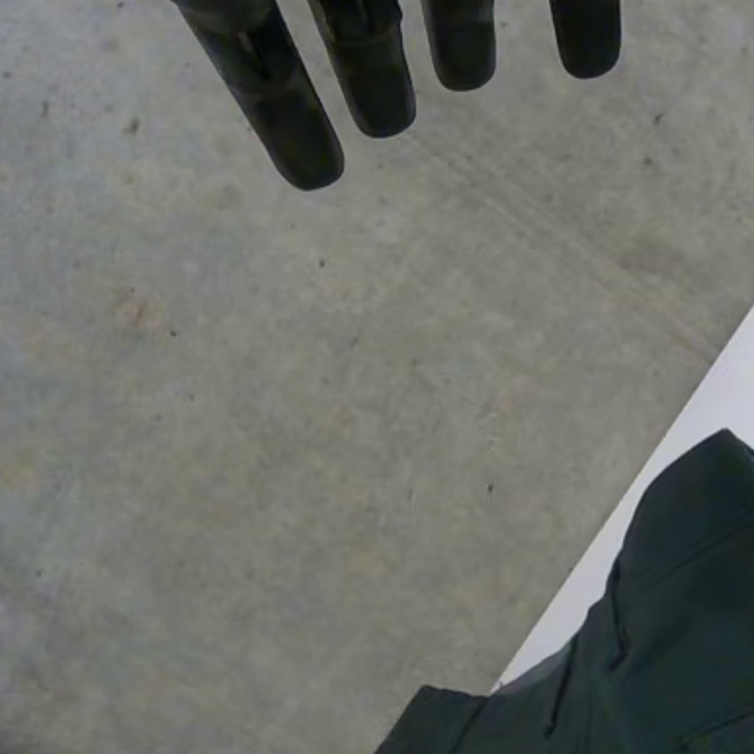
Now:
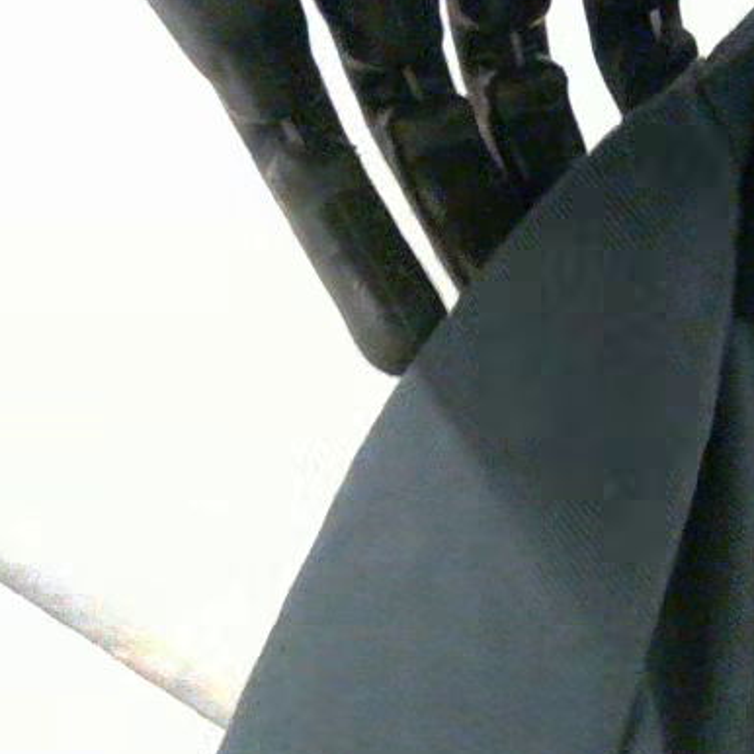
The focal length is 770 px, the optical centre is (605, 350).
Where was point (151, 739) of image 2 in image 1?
out of view
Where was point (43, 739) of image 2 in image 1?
out of view
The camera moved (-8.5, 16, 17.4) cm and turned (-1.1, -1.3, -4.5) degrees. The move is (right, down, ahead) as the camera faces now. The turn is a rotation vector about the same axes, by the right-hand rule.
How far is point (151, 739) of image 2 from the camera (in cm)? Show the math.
Match in image 1: out of view, so can't triangulate
Depth by eye ≈ 40.0 cm
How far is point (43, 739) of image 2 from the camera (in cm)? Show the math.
Match in image 1: out of view, so can't triangulate
Depth by eye ≈ 36.6 cm
